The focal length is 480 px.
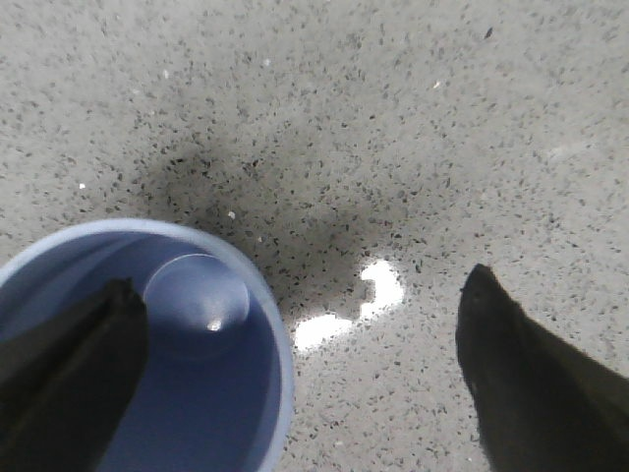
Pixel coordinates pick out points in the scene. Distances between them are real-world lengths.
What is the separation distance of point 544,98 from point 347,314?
0.453 feet

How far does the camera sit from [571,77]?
0.23 meters

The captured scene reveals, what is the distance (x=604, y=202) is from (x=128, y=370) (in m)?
0.22

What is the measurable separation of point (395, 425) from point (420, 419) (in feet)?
0.04

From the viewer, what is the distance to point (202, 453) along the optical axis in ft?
0.46

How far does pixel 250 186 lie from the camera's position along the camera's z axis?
8.70 inches

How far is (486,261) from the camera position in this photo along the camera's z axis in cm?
22.6

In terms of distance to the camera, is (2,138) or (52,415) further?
(2,138)

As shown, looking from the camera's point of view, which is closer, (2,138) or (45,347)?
(45,347)

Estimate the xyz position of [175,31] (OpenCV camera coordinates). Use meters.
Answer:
(-0.064, -0.083, 0.221)

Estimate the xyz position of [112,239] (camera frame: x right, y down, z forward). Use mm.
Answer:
(-56, 7, 133)

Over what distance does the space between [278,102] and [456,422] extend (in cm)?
16.9

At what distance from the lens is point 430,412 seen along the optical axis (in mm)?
224

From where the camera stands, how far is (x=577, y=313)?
0.23m

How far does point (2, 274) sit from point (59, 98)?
13.1cm

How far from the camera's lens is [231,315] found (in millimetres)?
219

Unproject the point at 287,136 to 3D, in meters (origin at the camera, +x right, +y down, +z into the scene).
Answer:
(-0.013, -0.036, 0.223)

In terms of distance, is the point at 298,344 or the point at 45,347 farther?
the point at 298,344

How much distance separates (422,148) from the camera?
227 millimetres

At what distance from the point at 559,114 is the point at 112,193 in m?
0.21

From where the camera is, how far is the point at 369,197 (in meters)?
0.23
